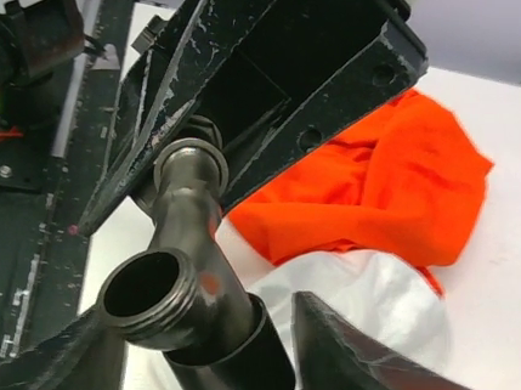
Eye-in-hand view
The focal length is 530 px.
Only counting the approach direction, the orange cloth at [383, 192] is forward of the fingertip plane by 0.305 m.
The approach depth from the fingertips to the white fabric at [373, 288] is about 0.168 m.
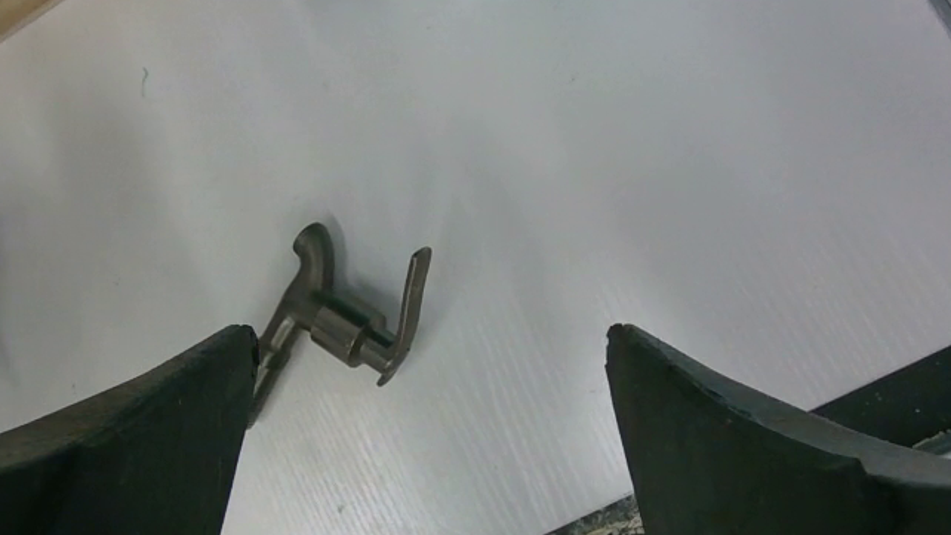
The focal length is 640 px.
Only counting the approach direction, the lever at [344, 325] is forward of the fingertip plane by 0.085 m.
